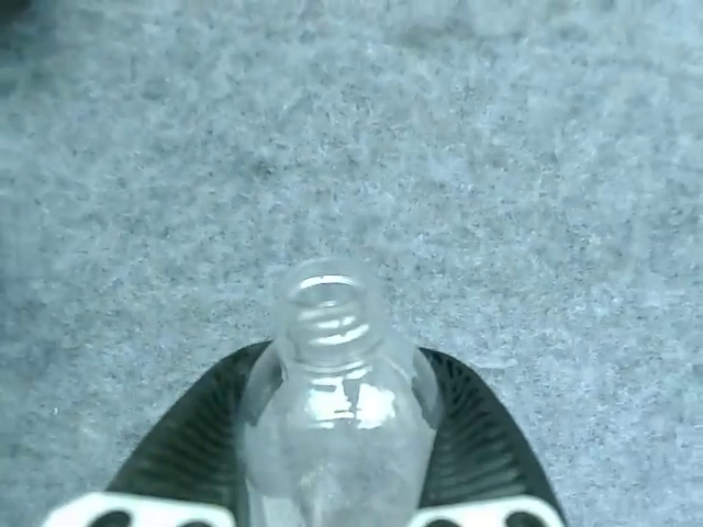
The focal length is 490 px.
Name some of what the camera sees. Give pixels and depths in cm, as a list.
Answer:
- bottle (335, 423): 11.1 cm

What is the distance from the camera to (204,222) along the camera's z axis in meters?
0.17

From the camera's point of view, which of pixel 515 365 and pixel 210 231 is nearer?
pixel 210 231

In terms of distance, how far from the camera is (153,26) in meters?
0.15

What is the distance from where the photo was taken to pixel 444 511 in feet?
0.25

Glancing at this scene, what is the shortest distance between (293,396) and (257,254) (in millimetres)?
71

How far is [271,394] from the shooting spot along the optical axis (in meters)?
0.11

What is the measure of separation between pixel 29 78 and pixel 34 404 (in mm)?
110

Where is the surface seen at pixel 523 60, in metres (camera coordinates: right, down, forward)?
(0.053, -0.068, 0.166)

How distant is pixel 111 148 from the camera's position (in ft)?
0.53

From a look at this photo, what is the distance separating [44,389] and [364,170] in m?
0.14

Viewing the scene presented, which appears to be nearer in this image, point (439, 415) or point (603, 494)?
point (439, 415)

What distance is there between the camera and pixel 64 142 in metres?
0.16

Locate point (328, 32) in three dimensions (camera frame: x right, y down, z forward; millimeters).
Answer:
(-11, -74, 159)

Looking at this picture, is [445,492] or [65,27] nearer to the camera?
[445,492]

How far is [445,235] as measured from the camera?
0.577 ft

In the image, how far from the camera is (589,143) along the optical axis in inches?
6.85

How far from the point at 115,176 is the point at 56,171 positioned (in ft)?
0.06
